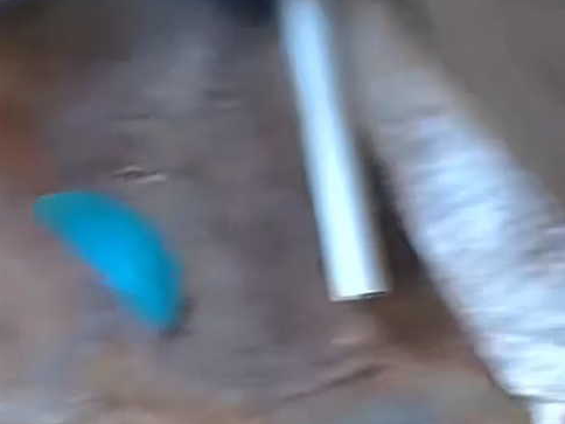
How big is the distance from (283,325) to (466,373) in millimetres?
119

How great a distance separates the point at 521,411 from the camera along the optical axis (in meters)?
0.506

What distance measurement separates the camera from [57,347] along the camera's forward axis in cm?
52.6

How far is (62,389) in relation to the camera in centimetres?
51.4

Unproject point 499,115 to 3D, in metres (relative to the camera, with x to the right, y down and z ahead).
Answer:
(0.143, -0.064, 0.551)

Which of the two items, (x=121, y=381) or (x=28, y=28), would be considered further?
(x=28, y=28)

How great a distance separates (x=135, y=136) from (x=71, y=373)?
0.165 m

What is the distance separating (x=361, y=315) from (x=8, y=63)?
11.69 inches

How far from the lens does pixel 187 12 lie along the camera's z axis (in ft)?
1.941

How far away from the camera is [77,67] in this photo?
587 millimetres

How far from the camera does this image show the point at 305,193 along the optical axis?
55.9 cm

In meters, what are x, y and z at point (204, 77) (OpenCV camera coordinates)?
(-0.054, -0.093, 0.587)

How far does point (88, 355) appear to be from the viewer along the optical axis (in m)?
0.525

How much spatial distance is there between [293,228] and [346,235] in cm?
4.3

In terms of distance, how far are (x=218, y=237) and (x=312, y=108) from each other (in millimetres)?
107

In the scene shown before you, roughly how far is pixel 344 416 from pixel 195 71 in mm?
255

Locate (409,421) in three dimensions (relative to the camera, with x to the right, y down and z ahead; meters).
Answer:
(0.078, 0.128, 0.511)

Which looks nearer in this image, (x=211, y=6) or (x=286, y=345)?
(x=286, y=345)

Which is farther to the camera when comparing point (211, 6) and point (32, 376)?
point (211, 6)

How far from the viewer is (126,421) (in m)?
0.512

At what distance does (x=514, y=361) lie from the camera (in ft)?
1.685
